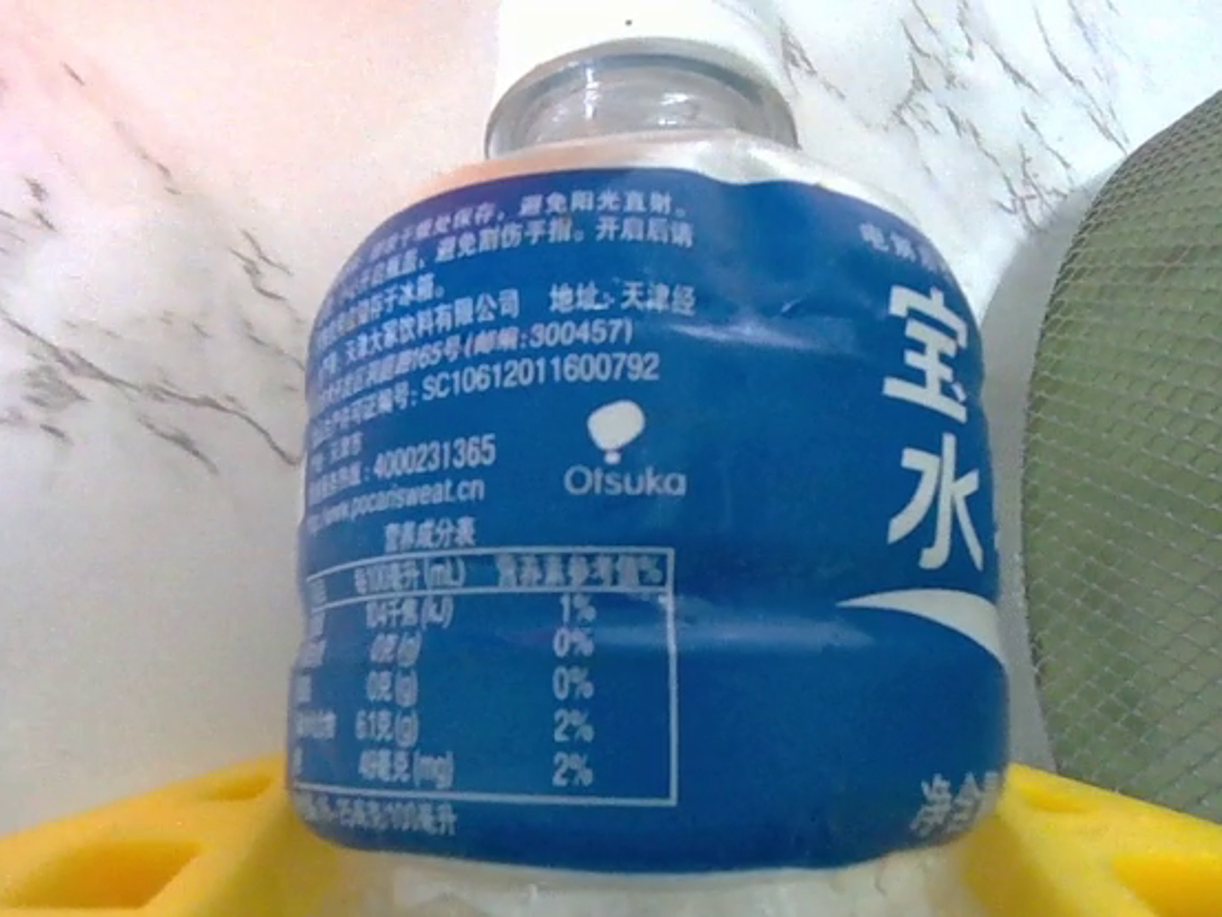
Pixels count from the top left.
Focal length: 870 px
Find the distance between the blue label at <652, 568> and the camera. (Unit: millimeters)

63mm

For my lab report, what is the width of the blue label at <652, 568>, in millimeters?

61mm

